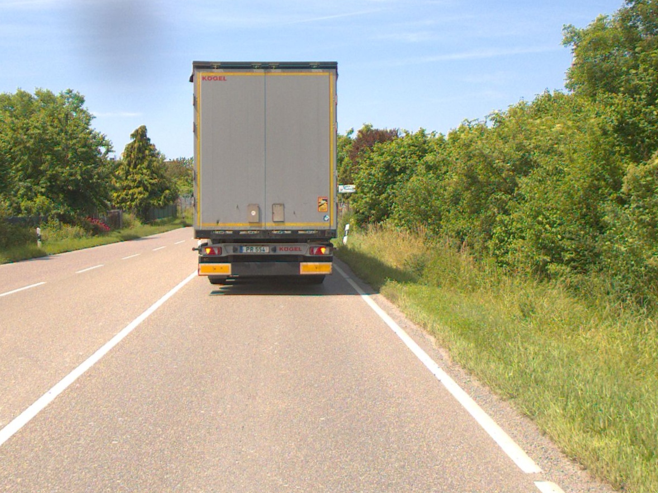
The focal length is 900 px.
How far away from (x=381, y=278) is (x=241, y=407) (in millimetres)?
10809

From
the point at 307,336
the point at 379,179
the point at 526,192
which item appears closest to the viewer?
the point at 307,336

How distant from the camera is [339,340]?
420 inches

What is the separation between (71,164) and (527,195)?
117 ft

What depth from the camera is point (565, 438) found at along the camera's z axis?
5.88 metres

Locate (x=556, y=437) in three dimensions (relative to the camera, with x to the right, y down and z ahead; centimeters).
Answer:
(150, 121, 610)

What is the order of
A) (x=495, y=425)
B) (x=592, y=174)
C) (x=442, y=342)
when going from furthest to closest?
(x=592, y=174) > (x=442, y=342) > (x=495, y=425)

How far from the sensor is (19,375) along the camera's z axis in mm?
8244

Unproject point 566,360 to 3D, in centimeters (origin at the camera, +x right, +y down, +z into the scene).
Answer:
(222, 102, 862)

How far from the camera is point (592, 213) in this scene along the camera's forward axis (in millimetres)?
16727

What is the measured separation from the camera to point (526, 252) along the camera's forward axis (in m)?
18.2

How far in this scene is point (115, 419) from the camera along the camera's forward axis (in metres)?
6.60

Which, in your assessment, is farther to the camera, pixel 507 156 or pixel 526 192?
pixel 507 156

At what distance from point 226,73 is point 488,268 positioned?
7063 millimetres

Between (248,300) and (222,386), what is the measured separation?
7.31 meters

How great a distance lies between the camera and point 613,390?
696 centimetres

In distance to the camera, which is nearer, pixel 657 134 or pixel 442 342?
pixel 442 342

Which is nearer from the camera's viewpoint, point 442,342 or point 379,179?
point 442,342

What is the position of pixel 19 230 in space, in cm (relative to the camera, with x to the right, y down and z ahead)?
(-1302, -64, 3737)

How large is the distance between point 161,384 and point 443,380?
2512 millimetres

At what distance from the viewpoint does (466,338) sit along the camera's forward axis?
952cm

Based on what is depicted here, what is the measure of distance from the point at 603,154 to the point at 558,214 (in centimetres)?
186

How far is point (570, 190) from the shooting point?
1636cm
